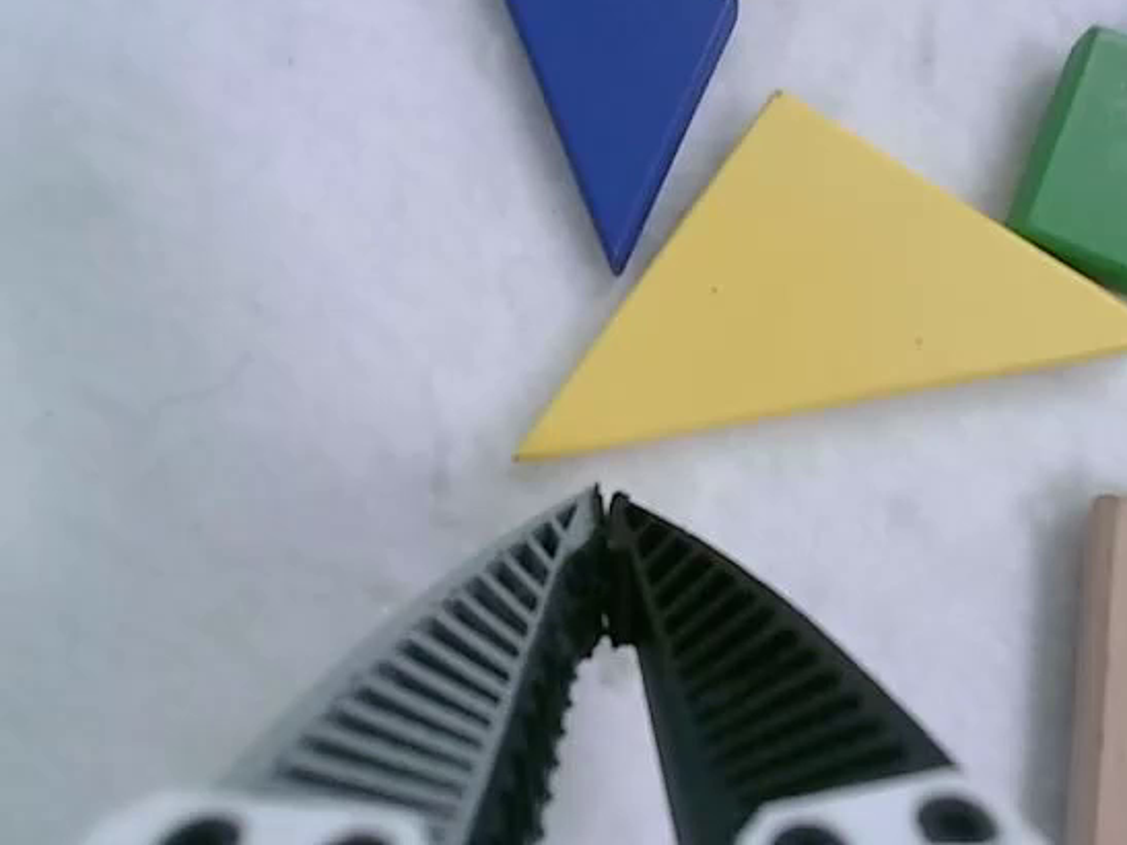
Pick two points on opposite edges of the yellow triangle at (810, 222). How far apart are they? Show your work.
Actual span ≈ 4.6 cm
Edge pixels: (787, 95), (845, 405)
Span in pixels = √((845 - 787)² + (405 - 95)²) = 315 px
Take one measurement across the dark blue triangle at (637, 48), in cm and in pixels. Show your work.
Actual span ≈ 3.1 cm
Edge pixels: (541, 87), (737, 10)
Span in pixels = √((737 - 541)² + (87 - 10)²) = 211 px
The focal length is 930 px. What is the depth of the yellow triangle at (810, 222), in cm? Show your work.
Depth = focal length · actual span / span in pixels = 930 · 4.6 / 315 = 13.6 cm
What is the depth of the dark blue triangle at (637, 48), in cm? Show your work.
Depth = focal length · actual span / span in pixels = 930 · 3.1 / 211 = 13.7 cm
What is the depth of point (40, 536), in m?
0.143
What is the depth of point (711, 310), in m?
0.134
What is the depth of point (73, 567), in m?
0.142
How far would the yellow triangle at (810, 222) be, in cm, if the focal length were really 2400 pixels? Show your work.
Depth = focal length · actual span / span in pixels = 2400 · 4.6 / 315 = 35.0 cm
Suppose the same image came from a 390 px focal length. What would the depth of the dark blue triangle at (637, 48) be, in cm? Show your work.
Depth = focal length · actual span / span in pixels = 390 · 3.1 / 211 = 5.7 cm
